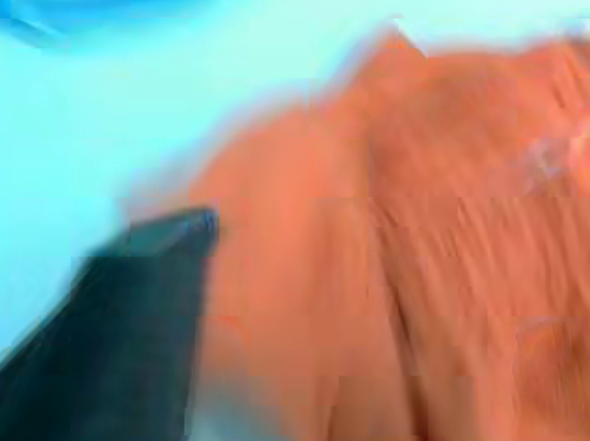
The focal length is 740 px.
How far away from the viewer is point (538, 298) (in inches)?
6.71

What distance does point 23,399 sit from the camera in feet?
0.22

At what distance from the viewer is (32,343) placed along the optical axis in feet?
0.24

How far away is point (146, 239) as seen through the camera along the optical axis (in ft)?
0.29

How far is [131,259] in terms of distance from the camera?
8.0cm

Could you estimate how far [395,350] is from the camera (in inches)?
6.11

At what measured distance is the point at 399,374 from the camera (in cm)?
15.2

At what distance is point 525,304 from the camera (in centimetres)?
16.9
